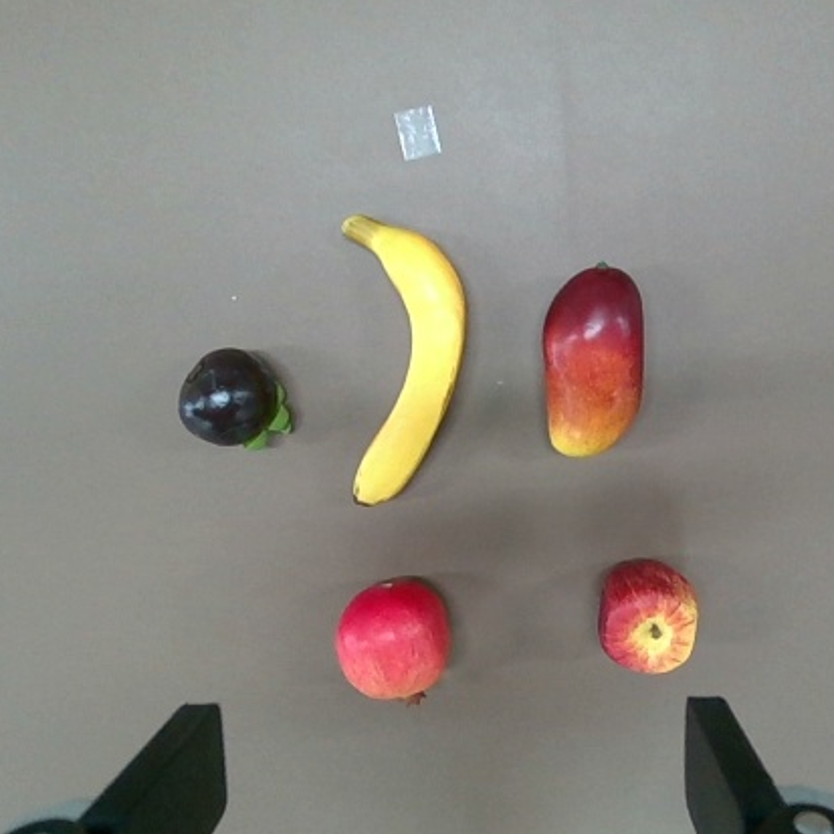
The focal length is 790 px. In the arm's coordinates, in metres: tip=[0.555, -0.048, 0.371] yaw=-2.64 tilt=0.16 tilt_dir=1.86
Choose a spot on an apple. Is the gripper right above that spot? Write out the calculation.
Apple: pixel (649, 614)
Spot straight below the gripper: (511, 381)
Error right in the picture ≈ 0.087 m
Error up in the picture ≈ -0.140 m
Picture right, in the arm's axes = (cos(yaw), sin(yaw)) = (cos(-2.64), sin(-2.64)) = (-0.877, -0.481)
Picture up, in the arm's axes = (-sin(yaw), cos(yaw)) = (0.481, -0.877)
Move = error right × picture right + error up × picture up = 0.087 × (-0.877, -0.481) + (-0.140) × (0.481, -0.877) = (-0.144, 0.081) m
Target = tip + move = (0.555, -0.048) + (-0.144, 0.081) = (0.411, 0.033) m
Length of the move = √((-0.144)² + 0.081²) = 0.165 m
Lined up (within 0.02 m)? 0.165 ≥ 0.02, so no
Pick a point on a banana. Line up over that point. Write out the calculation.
Banana: pixel (425, 277)
Spot straight below the gripper: (511, 381)
Error right in the picture ≈ -0.051 m
Error up in the picture ≈ 0.073 m
Picture right, in the arm's axes = (cos(yaw), sin(yaw)) = (cos(-2.64), sin(-2.64)) = (-0.877, -0.481)
Picture up, in the arm's axes = (-sin(yaw), cos(yaw)) = (0.481, -0.877)
Move = error right × picture right + error up × picture up = -0.051 × (-0.877, -0.481) + 0.073 × (0.481, -0.877) = (0.080, -0.039) m
Target = tip + move = (0.555, -0.048) + (0.080, -0.039) = (0.635, -0.087) m
Length of the move = √(0.080² + (-0.039)²) = 0.089 m
Already lined up (within 0.02 m)? 0.089 ≥ 0.02, so no
